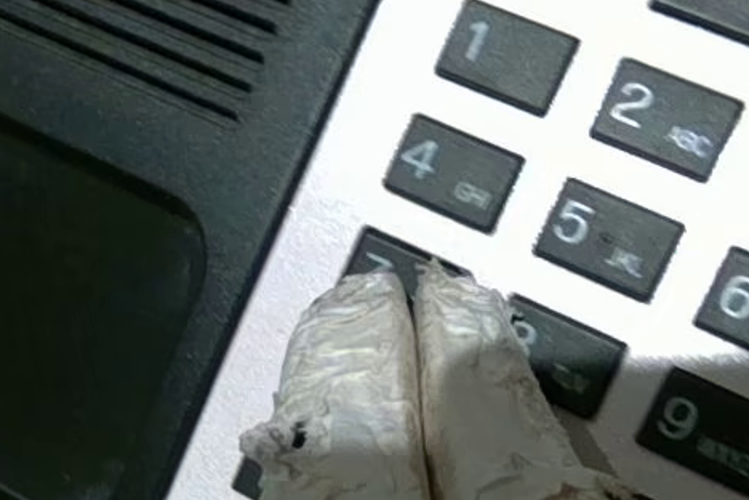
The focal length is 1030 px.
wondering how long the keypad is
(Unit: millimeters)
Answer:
15 millimeters.
